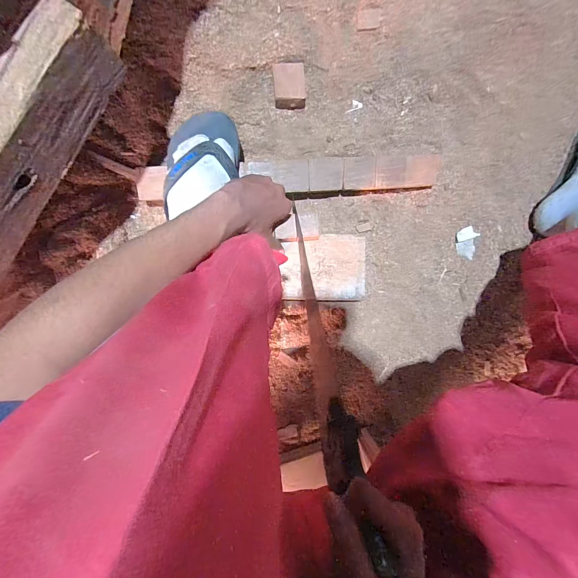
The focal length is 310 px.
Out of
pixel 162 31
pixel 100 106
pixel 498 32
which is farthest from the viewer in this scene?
pixel 498 32

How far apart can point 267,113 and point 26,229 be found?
39.3 cm

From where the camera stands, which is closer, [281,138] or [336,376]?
[281,138]

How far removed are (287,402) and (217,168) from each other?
1.439ft

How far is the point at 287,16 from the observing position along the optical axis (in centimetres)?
52.1

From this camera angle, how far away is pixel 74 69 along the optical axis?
0.303 meters

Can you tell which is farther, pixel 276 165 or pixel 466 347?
pixel 466 347

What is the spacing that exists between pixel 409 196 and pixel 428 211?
0.152ft

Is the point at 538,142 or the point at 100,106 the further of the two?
the point at 538,142

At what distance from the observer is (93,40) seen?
310mm

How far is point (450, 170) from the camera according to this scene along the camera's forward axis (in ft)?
1.891

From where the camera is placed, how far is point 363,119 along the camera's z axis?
0.545 metres

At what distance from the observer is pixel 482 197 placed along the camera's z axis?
0.591 m

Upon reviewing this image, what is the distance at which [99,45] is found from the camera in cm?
32.2

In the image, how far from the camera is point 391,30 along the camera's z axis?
54.5 cm

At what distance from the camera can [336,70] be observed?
0.531 meters

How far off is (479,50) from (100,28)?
59.2 centimetres

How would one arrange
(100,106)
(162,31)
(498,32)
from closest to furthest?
(100,106) → (162,31) → (498,32)

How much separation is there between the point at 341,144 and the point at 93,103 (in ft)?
1.224

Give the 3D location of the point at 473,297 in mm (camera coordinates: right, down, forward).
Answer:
(350, 16, 598)

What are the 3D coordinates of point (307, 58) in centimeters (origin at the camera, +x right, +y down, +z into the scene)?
(3.1, -38.5, 52.3)

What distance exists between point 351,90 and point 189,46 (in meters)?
0.271

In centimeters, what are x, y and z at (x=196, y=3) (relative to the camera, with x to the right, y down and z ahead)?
(-14.7, -45.5, 50.0)
